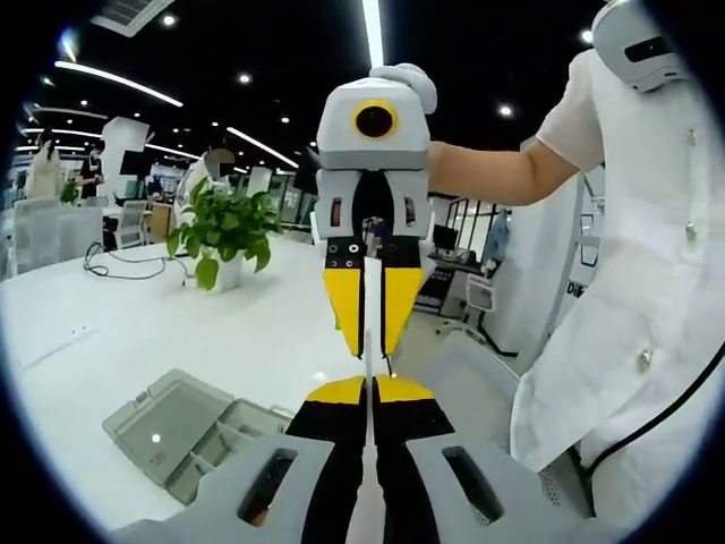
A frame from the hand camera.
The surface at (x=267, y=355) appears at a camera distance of 39.0 centimeters.
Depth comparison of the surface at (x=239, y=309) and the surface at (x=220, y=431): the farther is the surface at (x=239, y=309).
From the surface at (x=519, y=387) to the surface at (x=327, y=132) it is 28.5 centimeters.
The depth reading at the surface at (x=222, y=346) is 36.6 centimeters.
